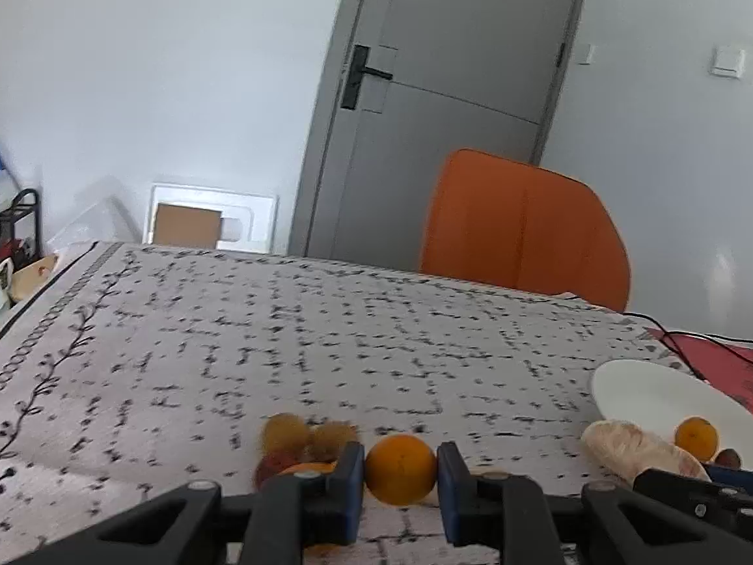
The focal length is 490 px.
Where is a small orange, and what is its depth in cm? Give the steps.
Pixel: (402, 463)
Edges: (400, 434), (400, 506)
Span in pixels = 506 - 434 = 72 px
Actual span ~ 2.1 cm
Distance from the camera = focal length * actual span / span in pixels = 490 * 2.1 / 72 = 14.3 cm
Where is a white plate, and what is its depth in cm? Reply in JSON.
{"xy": [652, 396], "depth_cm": 39.3}
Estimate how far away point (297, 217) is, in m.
1.685
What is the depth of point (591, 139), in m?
1.473
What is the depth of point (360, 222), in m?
1.750
